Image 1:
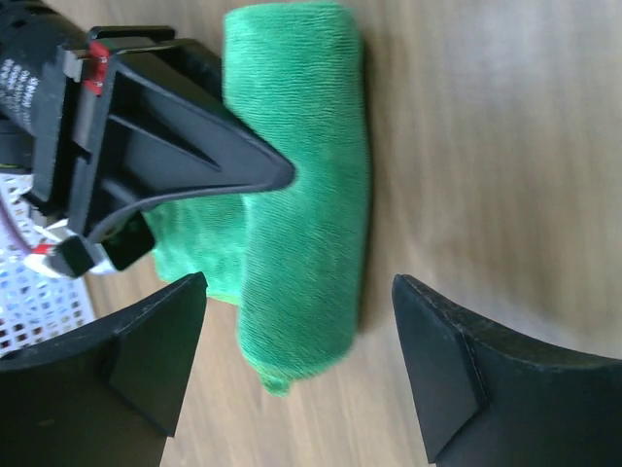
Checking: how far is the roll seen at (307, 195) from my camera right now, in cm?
16 centimetres
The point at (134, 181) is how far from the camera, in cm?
17 centimetres
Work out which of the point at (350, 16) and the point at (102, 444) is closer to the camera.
the point at (102, 444)
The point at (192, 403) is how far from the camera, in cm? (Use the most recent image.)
34 centimetres
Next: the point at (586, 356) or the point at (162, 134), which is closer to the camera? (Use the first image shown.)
the point at (586, 356)
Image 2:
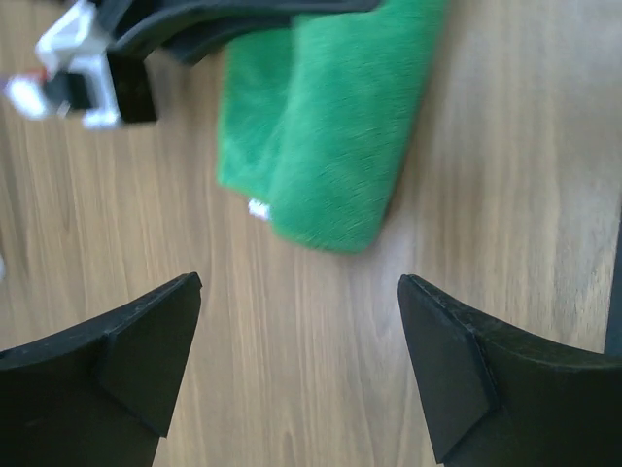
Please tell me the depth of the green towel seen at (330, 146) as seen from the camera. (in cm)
17 centimetres
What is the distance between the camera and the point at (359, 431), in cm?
25 centimetres
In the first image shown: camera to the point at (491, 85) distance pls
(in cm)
14 centimetres
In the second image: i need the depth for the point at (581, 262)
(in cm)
18 centimetres
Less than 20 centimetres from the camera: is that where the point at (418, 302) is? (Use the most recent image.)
yes
